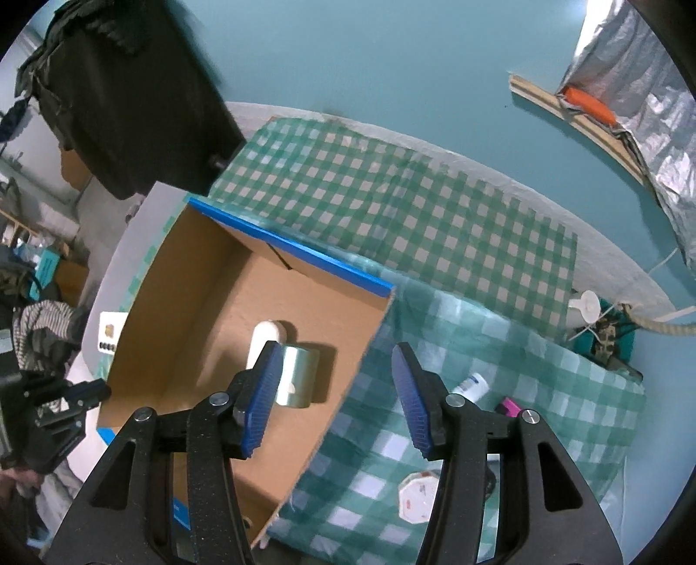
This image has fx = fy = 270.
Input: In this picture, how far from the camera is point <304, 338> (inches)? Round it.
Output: Point <304, 338> sits about 12 in away.
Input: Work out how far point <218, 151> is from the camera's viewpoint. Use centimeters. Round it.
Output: I'd estimate 103 cm.
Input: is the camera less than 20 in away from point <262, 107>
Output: no
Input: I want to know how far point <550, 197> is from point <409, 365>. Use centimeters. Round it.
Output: I'd say 81 cm.
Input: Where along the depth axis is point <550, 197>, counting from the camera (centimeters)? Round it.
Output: It's 57 cm away.
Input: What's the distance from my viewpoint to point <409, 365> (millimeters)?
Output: The camera is 97 mm from point <409, 365>.
